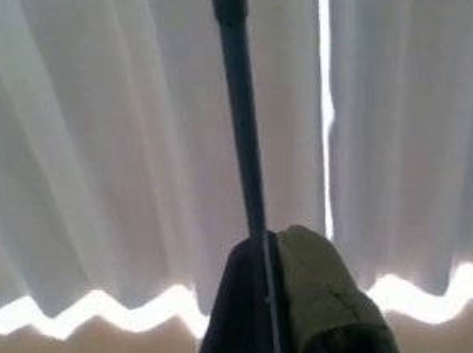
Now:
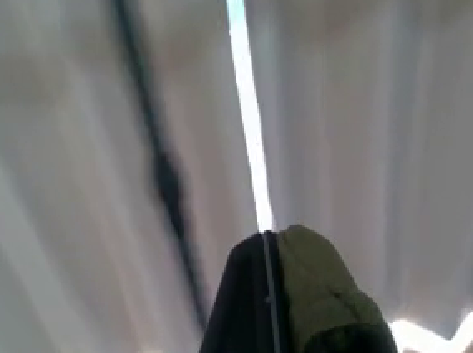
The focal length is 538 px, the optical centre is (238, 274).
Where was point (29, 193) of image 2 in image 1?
[55, 58]
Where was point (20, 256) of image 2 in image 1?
[42, 145]
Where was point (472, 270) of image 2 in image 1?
out of view
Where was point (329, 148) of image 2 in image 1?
[412, 16]
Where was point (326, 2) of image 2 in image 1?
out of view
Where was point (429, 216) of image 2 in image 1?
out of view
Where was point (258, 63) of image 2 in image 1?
out of view
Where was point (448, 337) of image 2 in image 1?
out of view
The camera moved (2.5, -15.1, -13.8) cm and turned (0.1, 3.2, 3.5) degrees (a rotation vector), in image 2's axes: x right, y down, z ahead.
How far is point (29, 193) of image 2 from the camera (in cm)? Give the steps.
In image 1: (55, 58)
Lens distortion: small
With the camera's turn undone = (55, 58) rotated by (-0.1, -3.2, -3.5) degrees = (8, 67)
Disparity in y = 67 − 193 = -126 px
Pixels from centre = 67 − 274 = -207 px
Depth = (focal length × move down − pixels from centre × move ahead) ÷ disparity = (538 × (-15.1) − (-207) × (-13.8)) ÷ (-126) = (-8123.8 − 2856.6) ÷ (-126) = -10980.4 ÷ (-126) = 87.1 cm
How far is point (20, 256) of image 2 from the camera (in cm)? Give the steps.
In image 1: (42, 145)
Lens distortion: small
With the camera's turn undone = (42, 145) rotated by (-0.1, -3.2, -3.5) degrees = (0, 156)
Disparity in y = 156 − 256 = -100 px
Pixels from centre = 156 − 274 = -118 px
Depth = (focal length × move down − pixels from centre × move ahead) ÷ disparity = (538 × (-15.1) − (-118) × (-13.8)) ÷ (-100) = (-8123.8 − 1628.4) ÷ (-100) = -9752.2 ÷ (-100) = 97.5 cm
